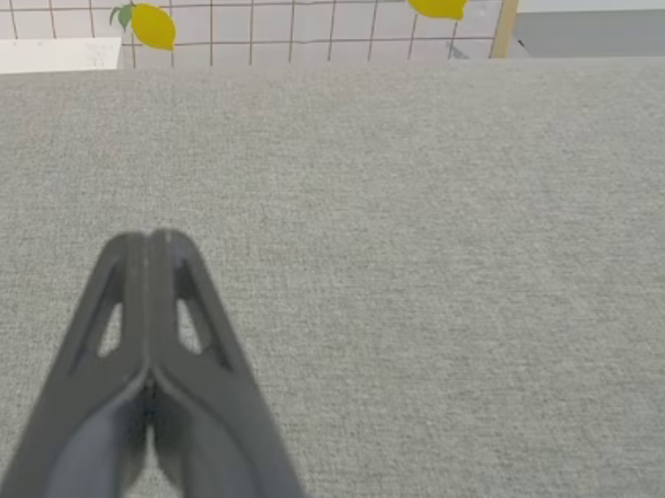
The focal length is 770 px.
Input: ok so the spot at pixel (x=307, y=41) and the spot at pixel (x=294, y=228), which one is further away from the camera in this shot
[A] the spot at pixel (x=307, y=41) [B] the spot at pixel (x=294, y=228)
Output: A
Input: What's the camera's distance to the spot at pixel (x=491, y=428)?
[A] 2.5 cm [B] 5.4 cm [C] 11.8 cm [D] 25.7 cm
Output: D
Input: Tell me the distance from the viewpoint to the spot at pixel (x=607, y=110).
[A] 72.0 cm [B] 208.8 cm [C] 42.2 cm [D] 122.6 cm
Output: C
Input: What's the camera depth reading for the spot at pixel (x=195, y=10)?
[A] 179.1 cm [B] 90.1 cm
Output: B
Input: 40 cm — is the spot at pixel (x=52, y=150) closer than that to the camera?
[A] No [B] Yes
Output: B
